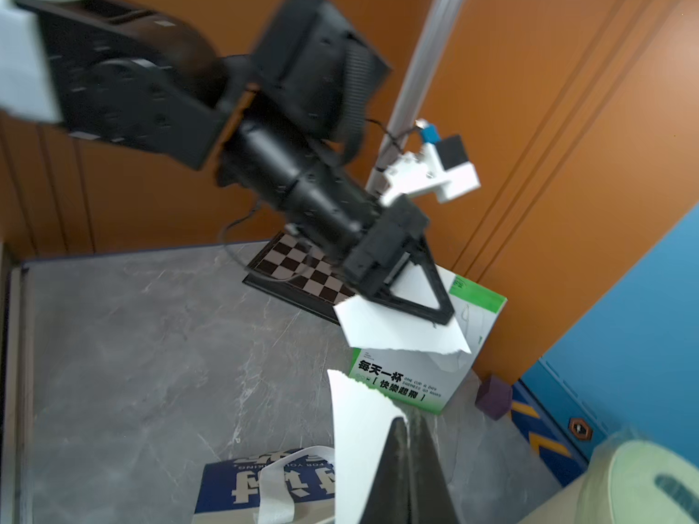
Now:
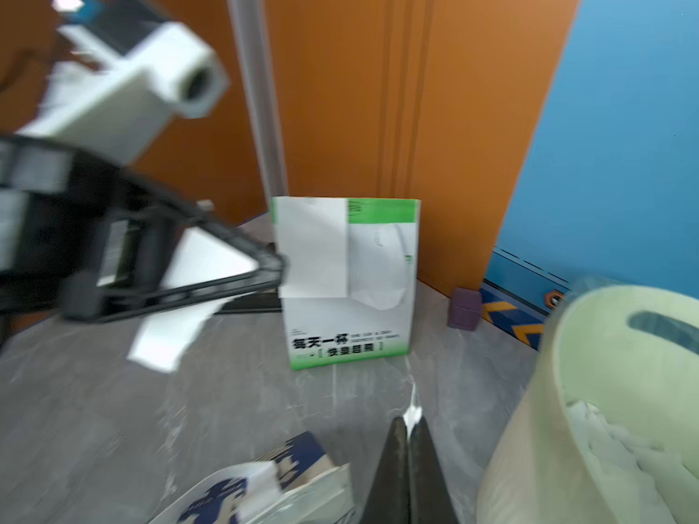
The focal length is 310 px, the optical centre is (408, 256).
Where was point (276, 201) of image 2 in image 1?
hidden
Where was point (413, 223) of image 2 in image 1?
[495, 314]
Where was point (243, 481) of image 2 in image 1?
[323, 462]
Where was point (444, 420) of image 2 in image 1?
[456, 490]
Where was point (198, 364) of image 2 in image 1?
[275, 342]
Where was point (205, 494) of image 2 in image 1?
[297, 459]
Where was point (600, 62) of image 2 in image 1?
[684, 264]
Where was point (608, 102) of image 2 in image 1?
[682, 294]
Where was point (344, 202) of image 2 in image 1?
[453, 277]
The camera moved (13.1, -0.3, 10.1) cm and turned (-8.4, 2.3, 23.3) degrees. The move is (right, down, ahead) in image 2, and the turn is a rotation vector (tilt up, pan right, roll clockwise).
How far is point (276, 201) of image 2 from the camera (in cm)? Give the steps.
Same point in image 1: hidden, so can't triangulate
Depth by eye: about 39.2 cm
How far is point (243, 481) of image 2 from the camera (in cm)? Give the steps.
Same point in image 1: (323, 462)
Lens distortion: small, but non-square pixels can throw off triangulation
Depth by eye: about 29.0 cm
